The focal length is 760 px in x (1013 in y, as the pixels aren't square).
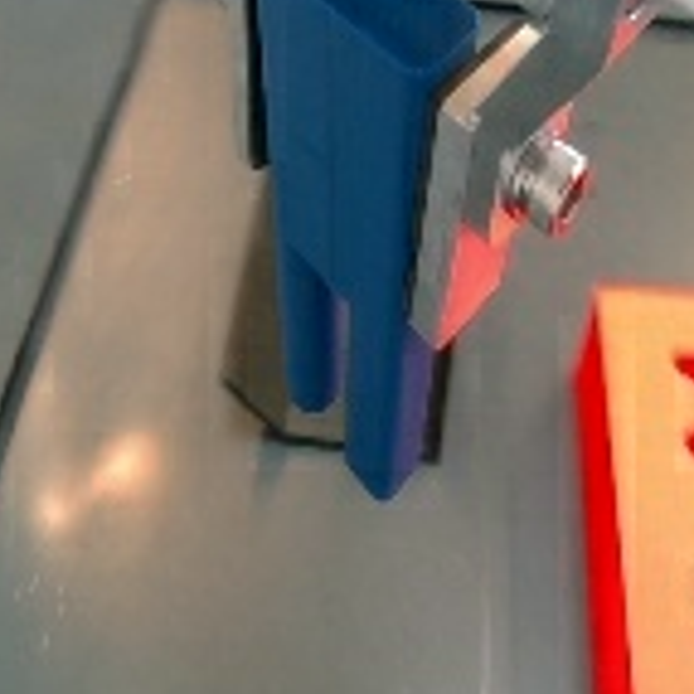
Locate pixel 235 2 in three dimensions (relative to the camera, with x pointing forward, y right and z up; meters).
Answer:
(0.131, -0.019, 0.045)

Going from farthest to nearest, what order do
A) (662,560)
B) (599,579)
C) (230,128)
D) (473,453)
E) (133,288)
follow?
(230,128), (133,288), (473,453), (599,579), (662,560)

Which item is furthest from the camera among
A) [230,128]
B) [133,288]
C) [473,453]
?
[230,128]

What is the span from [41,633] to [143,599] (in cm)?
4.7

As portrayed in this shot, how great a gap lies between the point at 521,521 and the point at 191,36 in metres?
0.348

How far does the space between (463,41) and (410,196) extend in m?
0.020

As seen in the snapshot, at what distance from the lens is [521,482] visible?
37.0 centimetres

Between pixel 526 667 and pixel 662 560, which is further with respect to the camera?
pixel 526 667

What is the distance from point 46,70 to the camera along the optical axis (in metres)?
0.463

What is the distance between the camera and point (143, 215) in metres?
0.455

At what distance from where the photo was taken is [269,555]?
0.352 m

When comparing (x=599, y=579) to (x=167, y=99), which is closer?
(x=599, y=579)

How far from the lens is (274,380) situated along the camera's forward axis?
1.243ft

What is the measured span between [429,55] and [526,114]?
0.049ft

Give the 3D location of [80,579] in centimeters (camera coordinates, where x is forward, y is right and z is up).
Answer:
(34.7, -12.4, -8.1)

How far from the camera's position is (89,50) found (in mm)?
494

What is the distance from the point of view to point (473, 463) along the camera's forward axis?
375mm

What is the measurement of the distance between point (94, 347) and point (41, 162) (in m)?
0.097

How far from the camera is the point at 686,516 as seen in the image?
0.305 meters

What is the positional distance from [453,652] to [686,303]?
16.1 cm

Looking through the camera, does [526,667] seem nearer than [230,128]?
Yes

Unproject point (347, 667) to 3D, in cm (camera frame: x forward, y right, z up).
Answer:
(32.8, 0.0, -10.4)

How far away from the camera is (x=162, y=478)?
371mm
